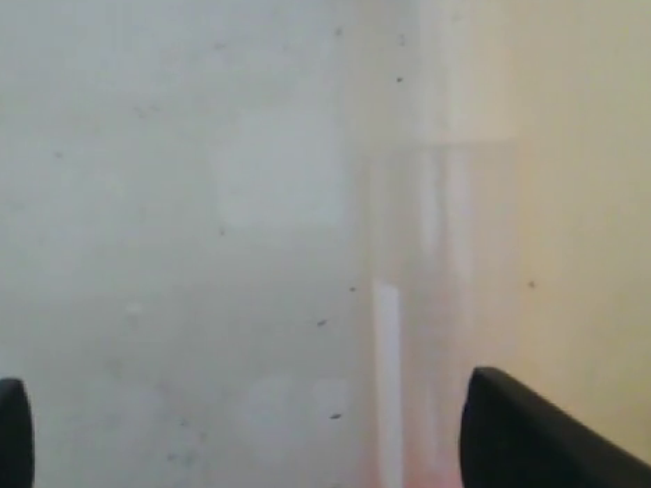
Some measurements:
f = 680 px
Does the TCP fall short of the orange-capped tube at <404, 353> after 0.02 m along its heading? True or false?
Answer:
true
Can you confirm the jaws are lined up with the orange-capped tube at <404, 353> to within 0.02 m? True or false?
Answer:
false
